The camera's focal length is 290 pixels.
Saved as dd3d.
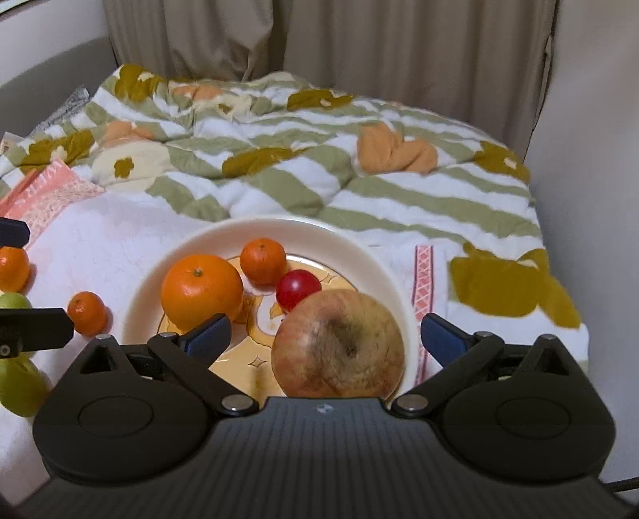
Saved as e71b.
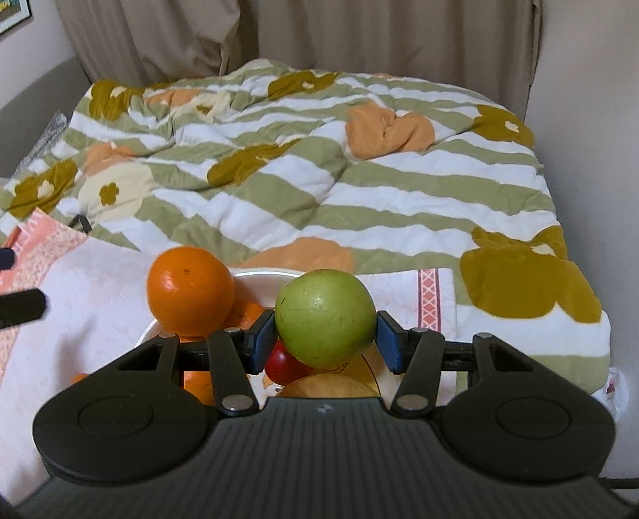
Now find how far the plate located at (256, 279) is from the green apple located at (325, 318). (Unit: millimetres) 104
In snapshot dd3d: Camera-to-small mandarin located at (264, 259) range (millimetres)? 216
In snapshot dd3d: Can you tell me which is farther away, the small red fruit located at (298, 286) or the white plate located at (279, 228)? white plate
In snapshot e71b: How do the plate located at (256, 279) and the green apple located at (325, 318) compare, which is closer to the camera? green apple
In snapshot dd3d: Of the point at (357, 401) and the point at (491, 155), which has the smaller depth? point at (357, 401)
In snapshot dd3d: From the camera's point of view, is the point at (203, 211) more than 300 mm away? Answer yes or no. Yes
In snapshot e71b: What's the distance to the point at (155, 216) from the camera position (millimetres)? 576
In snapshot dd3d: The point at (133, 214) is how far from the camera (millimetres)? 302
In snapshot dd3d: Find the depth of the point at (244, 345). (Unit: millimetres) 195
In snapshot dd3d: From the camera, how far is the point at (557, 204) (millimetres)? 703
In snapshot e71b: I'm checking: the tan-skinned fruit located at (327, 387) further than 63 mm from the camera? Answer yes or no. Yes
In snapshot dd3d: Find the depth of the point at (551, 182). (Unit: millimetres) 753
